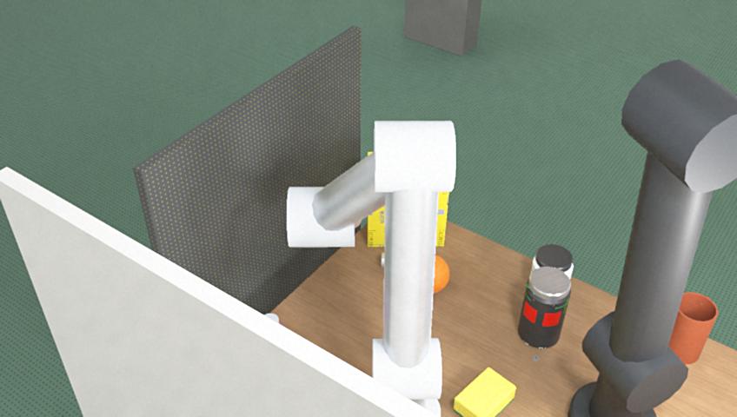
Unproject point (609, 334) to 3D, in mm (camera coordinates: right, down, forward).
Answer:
(368, 193, 1208)

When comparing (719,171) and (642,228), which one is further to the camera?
(642,228)

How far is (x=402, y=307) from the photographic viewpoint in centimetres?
115.1

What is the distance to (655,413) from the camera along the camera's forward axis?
132.3 cm

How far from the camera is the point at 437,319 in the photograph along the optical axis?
1.52 m

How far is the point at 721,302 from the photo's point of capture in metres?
2.42

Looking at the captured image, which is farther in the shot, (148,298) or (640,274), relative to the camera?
(640,274)

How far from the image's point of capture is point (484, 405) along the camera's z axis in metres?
1.33

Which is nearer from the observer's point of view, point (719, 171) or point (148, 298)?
point (148, 298)

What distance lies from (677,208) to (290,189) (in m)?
0.57

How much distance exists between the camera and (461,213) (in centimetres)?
273.4

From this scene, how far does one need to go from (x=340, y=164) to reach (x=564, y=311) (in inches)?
23.74

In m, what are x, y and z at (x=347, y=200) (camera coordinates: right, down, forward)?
(-0.031, -0.012, 1.146)

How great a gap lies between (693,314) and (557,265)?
0.856ft

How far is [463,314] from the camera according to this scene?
1.53m

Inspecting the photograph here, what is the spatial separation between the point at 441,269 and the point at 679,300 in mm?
529

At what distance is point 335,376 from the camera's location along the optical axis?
690 millimetres
